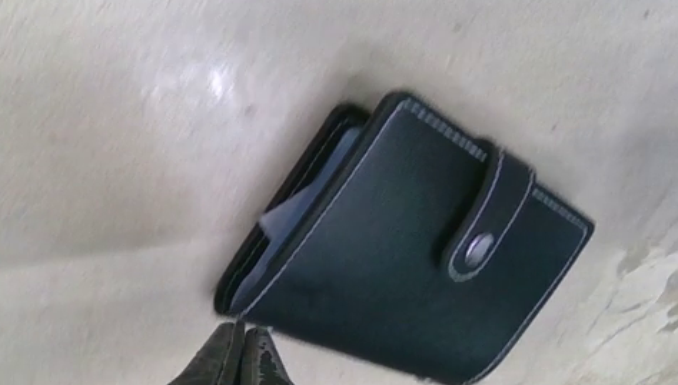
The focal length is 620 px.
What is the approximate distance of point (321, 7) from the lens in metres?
0.15

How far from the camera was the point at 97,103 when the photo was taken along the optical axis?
5.45 inches

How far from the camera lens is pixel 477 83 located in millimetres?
185

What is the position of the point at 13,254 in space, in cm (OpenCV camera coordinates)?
(-8.2, 1.5, 14.6)

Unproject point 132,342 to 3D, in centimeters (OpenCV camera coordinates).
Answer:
(-6.2, 4.5, 17.5)

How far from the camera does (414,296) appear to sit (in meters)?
0.19

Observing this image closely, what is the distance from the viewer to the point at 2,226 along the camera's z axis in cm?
14.1

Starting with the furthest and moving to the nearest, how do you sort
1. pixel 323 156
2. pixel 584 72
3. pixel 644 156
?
pixel 644 156 → pixel 584 72 → pixel 323 156

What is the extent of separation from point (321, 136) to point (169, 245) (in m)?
0.05

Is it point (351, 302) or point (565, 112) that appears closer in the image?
point (351, 302)

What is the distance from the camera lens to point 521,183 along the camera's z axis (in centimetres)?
17.9

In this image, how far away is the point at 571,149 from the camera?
217mm

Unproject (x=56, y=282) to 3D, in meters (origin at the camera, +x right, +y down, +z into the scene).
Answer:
(-0.075, 0.024, 0.155)

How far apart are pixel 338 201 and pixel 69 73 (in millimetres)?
71

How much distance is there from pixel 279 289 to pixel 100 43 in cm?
7.7

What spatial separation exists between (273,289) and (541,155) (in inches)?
4.06

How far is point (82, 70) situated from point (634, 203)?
0.21 meters

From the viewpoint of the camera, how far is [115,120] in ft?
0.47

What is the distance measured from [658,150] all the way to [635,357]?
0.419 feet

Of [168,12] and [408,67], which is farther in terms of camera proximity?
[408,67]

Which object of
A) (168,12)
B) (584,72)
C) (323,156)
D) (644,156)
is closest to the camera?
(168,12)

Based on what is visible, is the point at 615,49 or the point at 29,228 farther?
the point at 615,49

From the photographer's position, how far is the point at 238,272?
0.17 m
